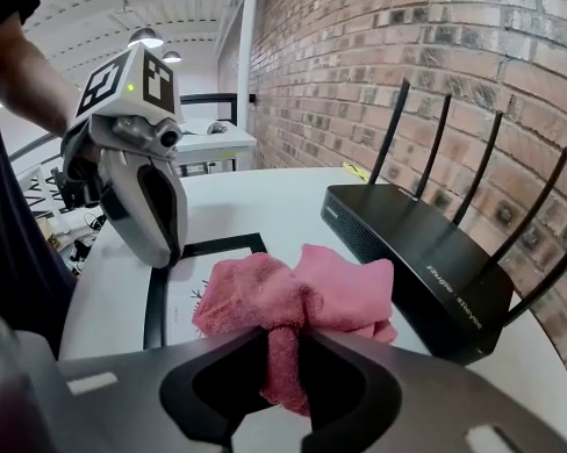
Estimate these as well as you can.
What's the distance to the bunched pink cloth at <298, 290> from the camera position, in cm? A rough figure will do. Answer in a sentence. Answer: The bunched pink cloth at <298, 290> lies at roughly 11 cm from the camera.
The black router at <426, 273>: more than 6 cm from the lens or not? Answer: yes
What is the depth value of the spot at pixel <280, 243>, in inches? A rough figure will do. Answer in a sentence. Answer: In this image, the depth of the spot at pixel <280, 243> is roughly 8 in.
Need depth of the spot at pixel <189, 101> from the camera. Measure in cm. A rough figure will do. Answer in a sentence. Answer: The z-distance from the camera to the spot at pixel <189, 101> is 116 cm.
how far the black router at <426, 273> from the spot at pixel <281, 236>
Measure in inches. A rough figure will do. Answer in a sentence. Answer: Taking depth into account, the black router at <426, 273> and the spot at pixel <281, 236> are 6 in apart.
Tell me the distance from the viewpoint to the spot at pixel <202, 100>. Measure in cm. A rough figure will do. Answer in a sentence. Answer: From the lens, the spot at pixel <202, 100> is about 120 cm away.
